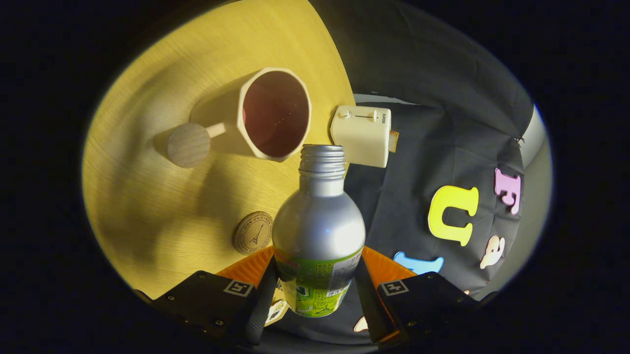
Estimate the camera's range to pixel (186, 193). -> Roughly 11.8 cm.
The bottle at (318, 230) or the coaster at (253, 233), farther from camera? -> The coaster lies farther out.
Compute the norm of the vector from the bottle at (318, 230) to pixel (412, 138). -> About 76.4 cm, straight-line.
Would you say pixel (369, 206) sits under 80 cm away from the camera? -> Yes.
